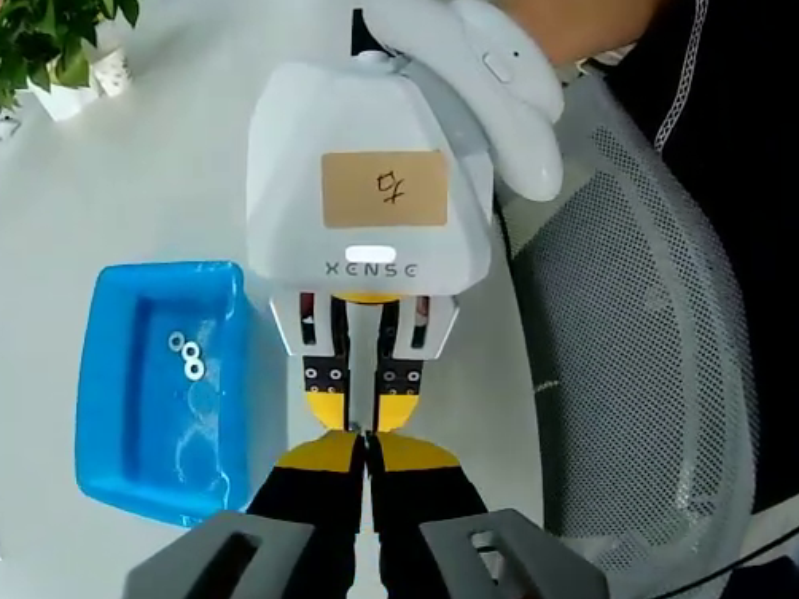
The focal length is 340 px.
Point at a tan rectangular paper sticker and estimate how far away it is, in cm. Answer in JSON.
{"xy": [370, 188], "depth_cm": 6.6}
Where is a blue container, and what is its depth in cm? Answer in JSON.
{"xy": [161, 438], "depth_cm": 19.4}
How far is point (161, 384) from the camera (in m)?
0.212
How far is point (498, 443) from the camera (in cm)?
21.2
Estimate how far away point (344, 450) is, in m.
0.097
